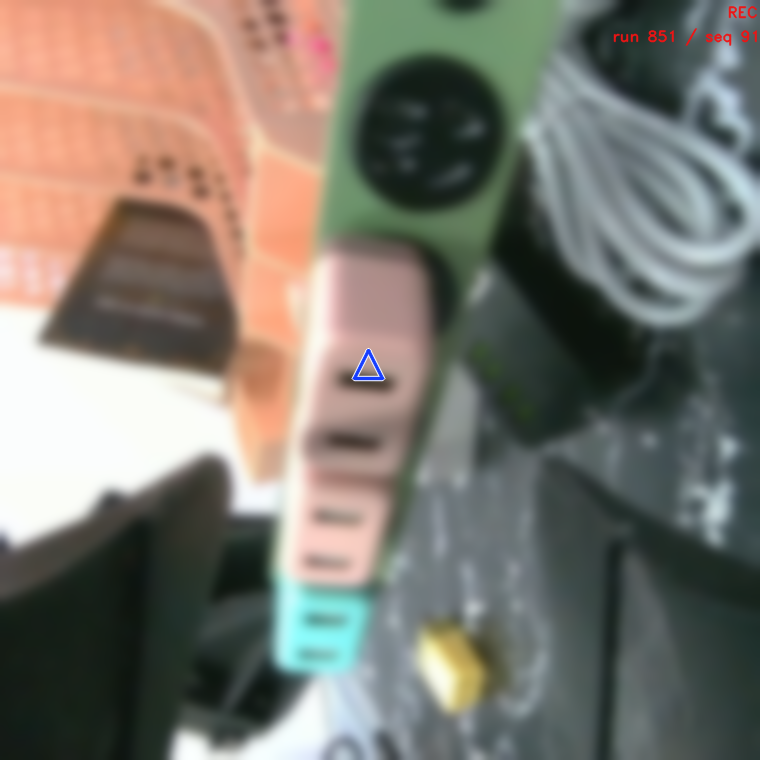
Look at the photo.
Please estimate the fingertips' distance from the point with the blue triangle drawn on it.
2.4 cm
